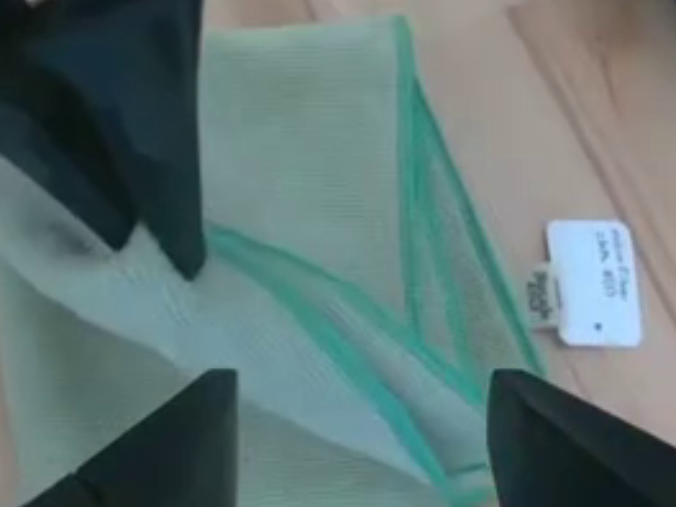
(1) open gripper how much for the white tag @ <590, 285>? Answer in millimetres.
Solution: Roughly 44 millimetres.
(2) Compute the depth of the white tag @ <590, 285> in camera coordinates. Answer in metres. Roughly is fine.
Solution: Roughly 0.32 metres.
